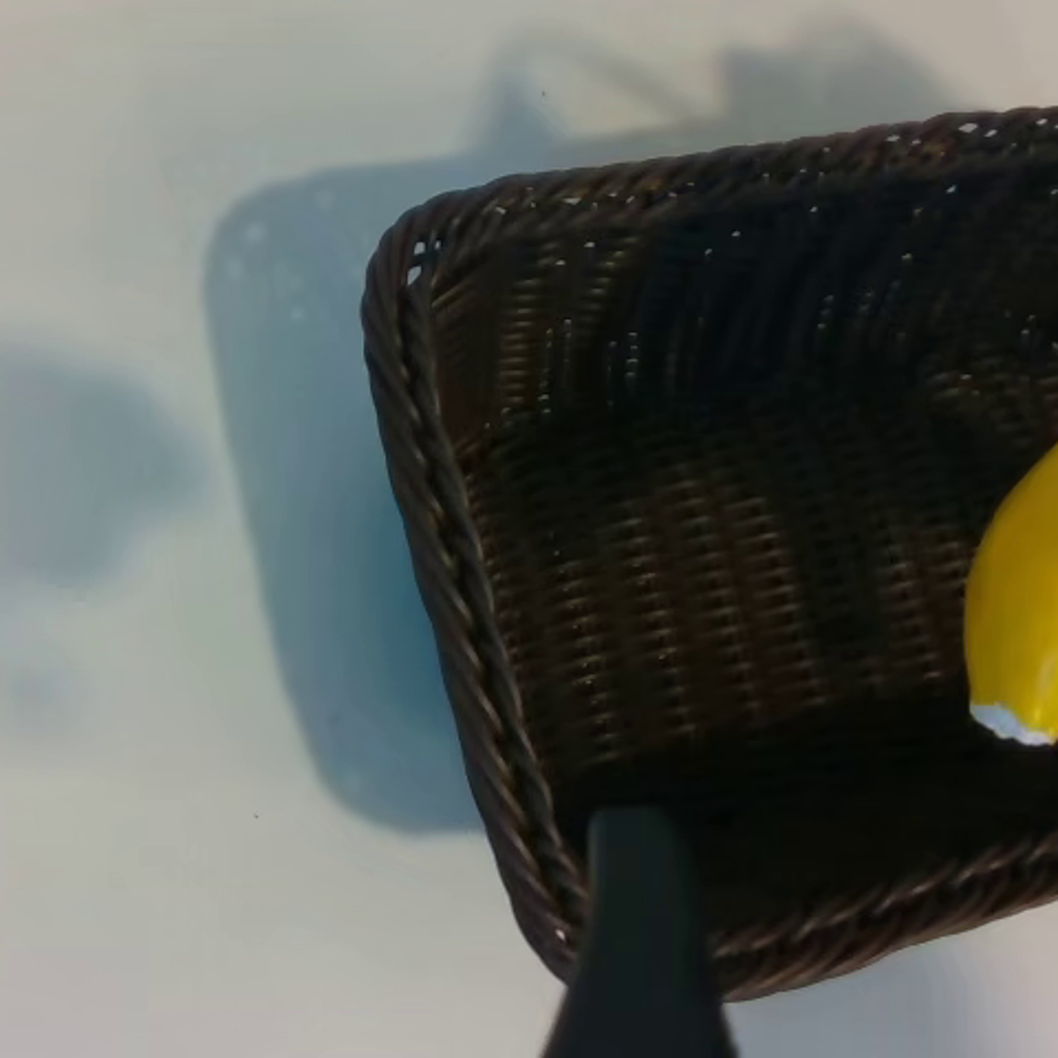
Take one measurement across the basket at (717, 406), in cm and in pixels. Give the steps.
True size ≈ 19.9 cm
Edge pixels: (738, 147), (854, 968)
Apparent size = √((854 − 738)² + (968 − 147)²) = 829 px
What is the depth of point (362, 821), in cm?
32.3
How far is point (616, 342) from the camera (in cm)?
34.1
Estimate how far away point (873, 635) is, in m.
0.358
